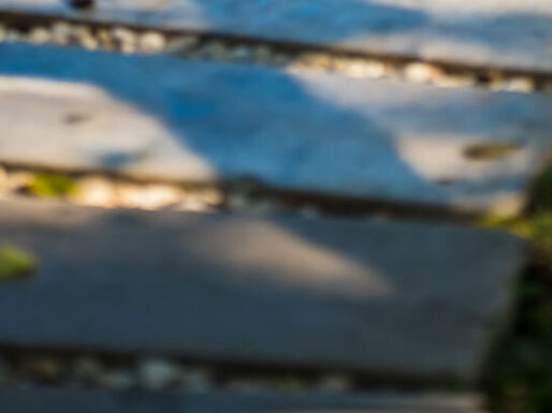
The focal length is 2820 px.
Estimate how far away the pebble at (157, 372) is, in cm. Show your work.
Edge pixels: (137, 374), (178, 374)
Actual span ≈ 6.4 cm
Span in pixels = 178 - 137 = 41 px
Depth = focal length * actual span / span in pixels = 2820 * 6.4 / 41 = 440.2 cm
